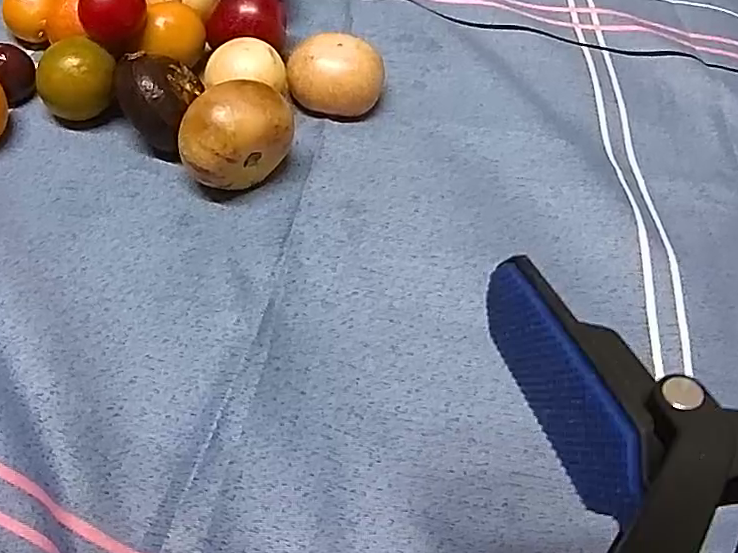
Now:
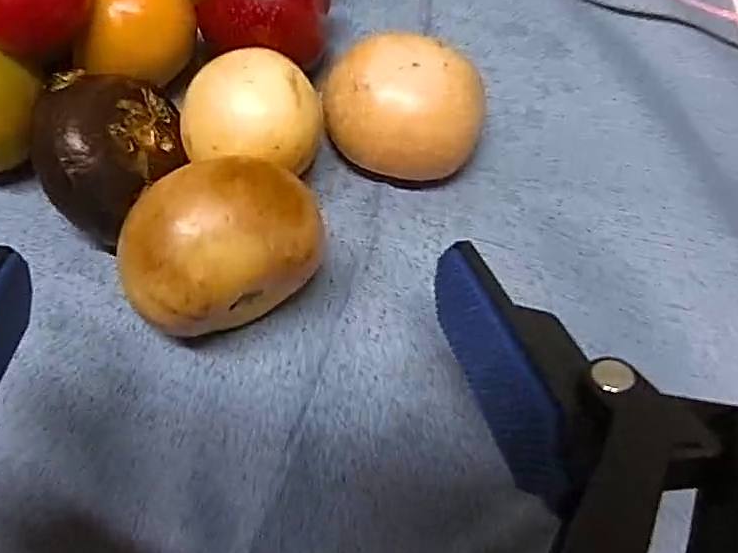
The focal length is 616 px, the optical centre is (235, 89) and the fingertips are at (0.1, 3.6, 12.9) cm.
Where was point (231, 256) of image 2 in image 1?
[248, 119]
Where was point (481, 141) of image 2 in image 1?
[384, 94]
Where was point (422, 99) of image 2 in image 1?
[345, 64]
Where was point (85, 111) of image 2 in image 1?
[152, 68]
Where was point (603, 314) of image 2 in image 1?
[469, 180]
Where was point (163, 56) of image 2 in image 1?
[188, 49]
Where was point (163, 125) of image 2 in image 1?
[193, 83]
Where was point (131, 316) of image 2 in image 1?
[180, 187]
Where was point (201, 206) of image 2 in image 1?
[230, 95]
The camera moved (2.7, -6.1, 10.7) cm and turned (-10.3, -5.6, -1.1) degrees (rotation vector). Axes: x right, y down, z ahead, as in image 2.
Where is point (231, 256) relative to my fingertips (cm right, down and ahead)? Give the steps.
Same point in image 1: (248, 119)
Lens distortion: small
With the camera's turn undone = (248, 119) rotated by (10.3, 5.6, 1.1) degrees = (310, 8)
Parallax in y = 8 - 256 = -248 px
Pixels from centre = 8 - 89 = -81 px
Depth = (focal length * move down - pixels from centre * move ahead) / parallax = (616 * (-6.1) - (-81) * 10.7) / (-248) = (-3757.6 - (-866.7)) / (-248) = -2890.9 / (-248) = 11.7 cm
Right of the camera = (x - centre x) * depth / focal length = (231 - 235) * 11.7 / 616 = -0.1 cm
Down from the camera = (y - centre y) * depth / focal length = (256 - 89) * 11.7 / 616 = 3.2 cm
From the fingertips = (right, down, depth) - fingertips = (-0.1, 3.2, 11.7) - (0.1, 3.6, 12.9) = (-0.2, -0.4, -1.2) cm
Between the fingers? yes
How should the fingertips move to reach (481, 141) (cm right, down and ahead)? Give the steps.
Same point in image 1: (384, 94)
Lens distortion: large, but it has little effect on this depth
With the camera's turn undone = (384, 94) rotated by (10.3, 5.6, 1.1) degrees = (453, -16)
Parallax in y = -16 - 141 = -157 px
Pixels from centre = -16 - 89 = -105 px
Depth = (focal length * move down - pixels from centre * move ahead) / parallax = (616 * (-6.1) - (-105) * 10.7) / (-157) = (-3757.6 - (-1123.5)) / (-157) = -2634.1 / (-157) = 16.8 cm
Right of the camera ≈ 7.1 cm
Down from the camera ≈ 1.5 cm
From the fingertips = (right, down, depth) - fingertips = (7.1, 1.5, 16.8) - (0.1, 3.6, 12.9) = (7.0, -2.1, 3.9) cm
Between the fingers? no
